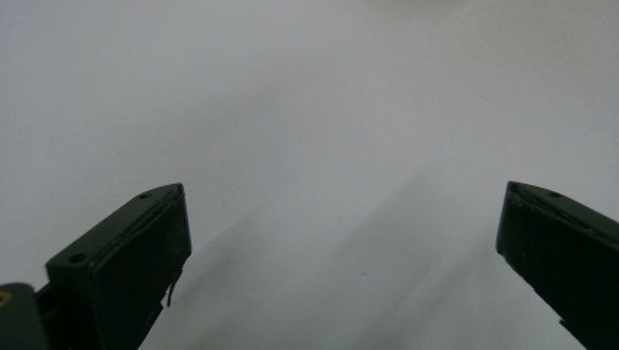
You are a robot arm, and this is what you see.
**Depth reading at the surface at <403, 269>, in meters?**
0.114

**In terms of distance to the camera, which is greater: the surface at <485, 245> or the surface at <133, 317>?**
surface at <485, 245>

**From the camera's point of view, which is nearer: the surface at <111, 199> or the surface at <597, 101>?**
surface at <111, 199>

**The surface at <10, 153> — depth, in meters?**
0.131

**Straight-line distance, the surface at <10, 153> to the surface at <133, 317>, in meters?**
0.118

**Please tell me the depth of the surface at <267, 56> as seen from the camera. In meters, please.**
0.160

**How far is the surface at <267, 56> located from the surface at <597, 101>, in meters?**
0.162

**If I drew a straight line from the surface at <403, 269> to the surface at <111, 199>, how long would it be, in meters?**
0.115

